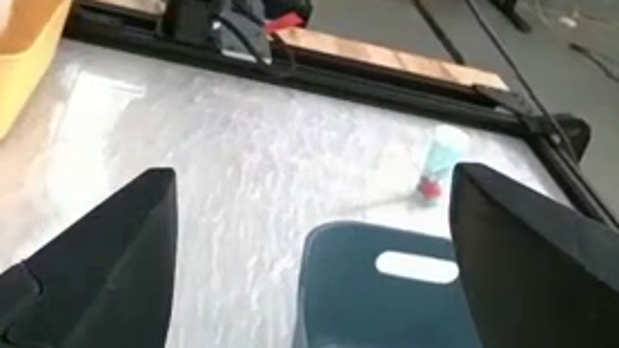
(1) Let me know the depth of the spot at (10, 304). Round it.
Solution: 7 cm
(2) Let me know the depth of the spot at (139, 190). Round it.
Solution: 10 cm
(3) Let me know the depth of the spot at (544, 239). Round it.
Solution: 8 cm
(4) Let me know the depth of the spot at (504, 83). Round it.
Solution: 86 cm
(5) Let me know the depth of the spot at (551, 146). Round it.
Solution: 74 cm
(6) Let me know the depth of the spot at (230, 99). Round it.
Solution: 66 cm
